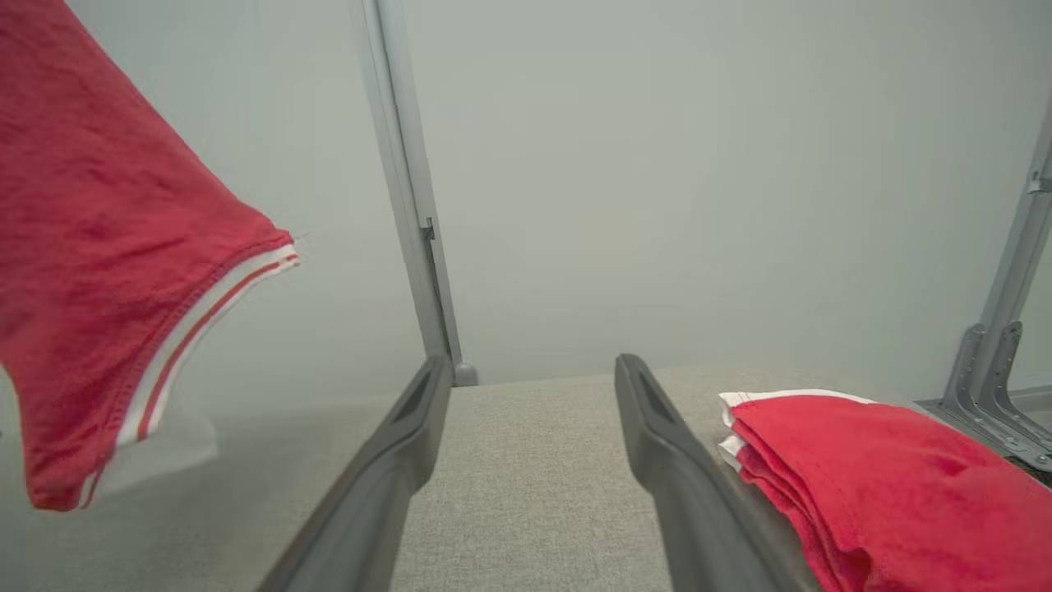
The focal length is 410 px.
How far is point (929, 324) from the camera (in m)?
0.691
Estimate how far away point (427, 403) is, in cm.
8.7
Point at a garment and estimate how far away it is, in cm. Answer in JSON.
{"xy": [918, 516], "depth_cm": 17.6}
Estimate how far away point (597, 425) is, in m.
0.324
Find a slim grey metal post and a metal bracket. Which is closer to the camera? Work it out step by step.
Slim grey metal post: pixel (381, 89), depth ≈ 56.7 cm
Metal bracket: pixel (958, 405), depth ≈ 70.4 cm
Compare the depths: 56.7 < 70.4
Closer to the camera: slim grey metal post
